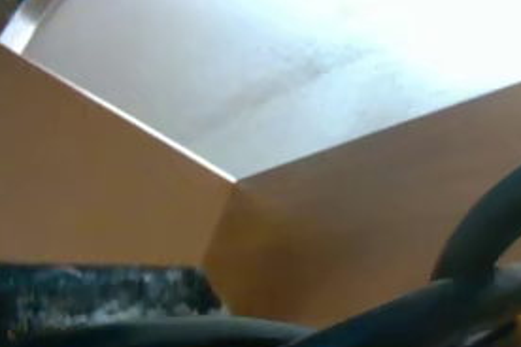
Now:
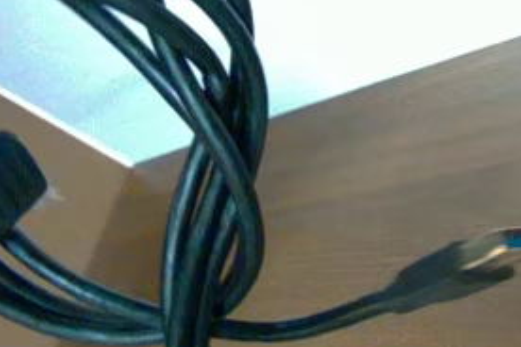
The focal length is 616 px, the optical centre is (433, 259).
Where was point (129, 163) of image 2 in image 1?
[233, 178]
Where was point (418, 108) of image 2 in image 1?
[513, 125]
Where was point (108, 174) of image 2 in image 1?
[215, 191]
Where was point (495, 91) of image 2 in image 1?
out of view
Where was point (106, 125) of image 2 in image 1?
[215, 145]
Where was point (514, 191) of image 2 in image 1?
out of view
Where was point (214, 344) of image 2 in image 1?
out of view
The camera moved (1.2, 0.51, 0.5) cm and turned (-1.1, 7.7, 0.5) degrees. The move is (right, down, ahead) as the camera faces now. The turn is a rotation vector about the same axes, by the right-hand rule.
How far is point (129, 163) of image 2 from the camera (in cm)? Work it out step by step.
Same point in image 1: (233, 178)
Lens distortion: small
Corrected for the turn = (233, 178) rotated by (1.1, -7.7, -0.5) degrees = (135, 163)
Disparity in x = 135 - 129 = 6 px, too small to triangulate
Depth by eye ≈ 101.8 cm
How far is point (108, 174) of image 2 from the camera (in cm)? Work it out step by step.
Same point in image 1: (215, 191)
Lens distortion: small
Corrected for the turn = (215, 191) rotated by (1.1, -7.7, -0.5) degrees = (115, 177)
Disparity in x = 115 - 108 = 7 px, too small to triangulate
Depth by eye ≈ 100.1 cm
